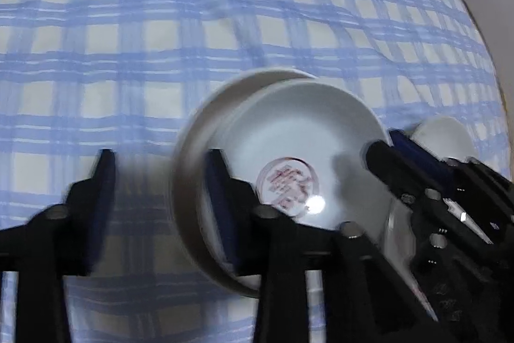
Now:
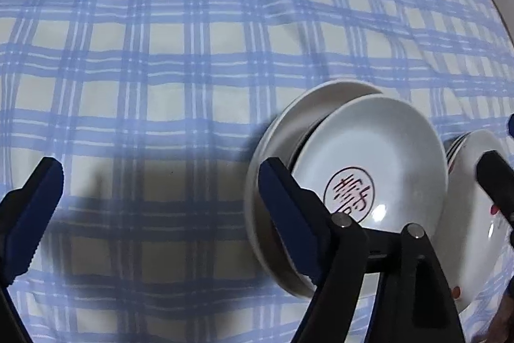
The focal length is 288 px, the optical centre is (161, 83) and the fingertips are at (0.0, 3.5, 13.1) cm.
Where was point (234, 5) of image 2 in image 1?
[169, 4]
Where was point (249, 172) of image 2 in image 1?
[180, 166]
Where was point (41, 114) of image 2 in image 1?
out of view
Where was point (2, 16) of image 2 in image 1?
out of view
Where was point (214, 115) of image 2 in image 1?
[146, 111]
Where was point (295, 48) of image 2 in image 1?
[230, 42]
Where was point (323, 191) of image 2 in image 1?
[256, 182]
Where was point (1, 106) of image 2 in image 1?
out of view
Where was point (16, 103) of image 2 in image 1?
out of view
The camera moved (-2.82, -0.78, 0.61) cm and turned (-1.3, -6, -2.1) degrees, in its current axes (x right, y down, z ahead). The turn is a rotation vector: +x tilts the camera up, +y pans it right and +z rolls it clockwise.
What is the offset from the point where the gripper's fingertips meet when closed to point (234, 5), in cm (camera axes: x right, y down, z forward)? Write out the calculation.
In image 1: (169, 4)
Lens distortion: too large to triangulate
Depth ≈ 24.2 cm
Right of the camera ≈ 6.4 cm
Down from the camera ≈ -6.9 cm
Offset = (right, down, depth) - fingertips = (6.4, -6.9, 24.2) - (0.0, 3.5, 13.1) = (6.4, -10.4, 11.1) cm
If I closed now, would that point be between the fingertips? no
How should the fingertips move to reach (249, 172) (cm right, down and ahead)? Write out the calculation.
In image 1: (180, 166)
Lens distortion: too large to triangulate
Depth ≈ 14.5 cm
Right of the camera ≈ 4.8 cm
Down from the camera ≈ 4.8 cm
Offset = (right, down, depth) - fingertips = (4.8, 4.8, 14.5) - (0.0, 3.5, 13.1) = (4.8, 1.3, 1.4) cm
If I closed now, would that point be between the fingertips? maybe
